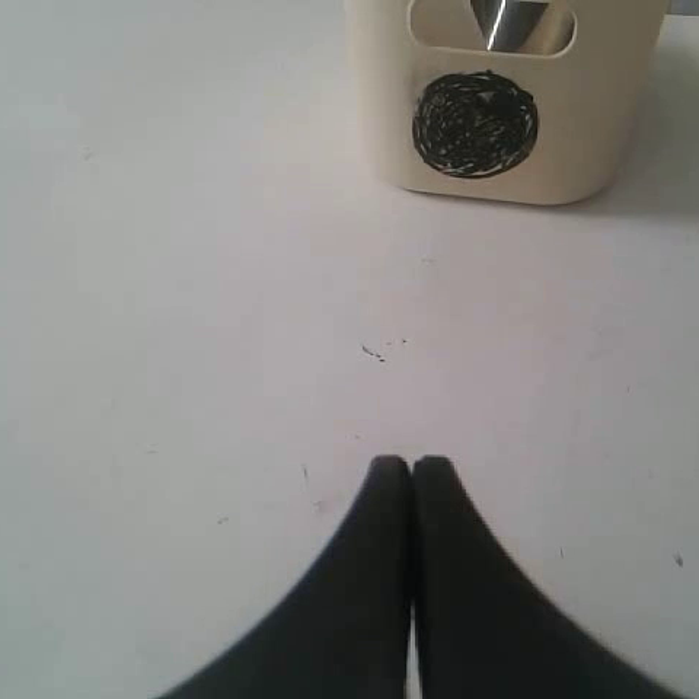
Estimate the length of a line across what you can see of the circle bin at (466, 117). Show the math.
True size ≈ 14.9 cm
Edge pixels: (360, 102), (637, 102)
Size in pixels = 637 - 360 = 277 px
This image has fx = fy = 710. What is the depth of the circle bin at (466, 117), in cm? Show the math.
Depth = focal length * true size / size in pixels = 710 * 14.9 / 277 = 38.2 cm
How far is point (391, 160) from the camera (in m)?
0.416
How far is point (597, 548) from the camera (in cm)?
26.0
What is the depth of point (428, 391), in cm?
31.6
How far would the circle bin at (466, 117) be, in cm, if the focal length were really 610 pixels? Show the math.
Depth = focal length * true size / size in pixels = 610 * 14.9 / 277 = 32.8 cm
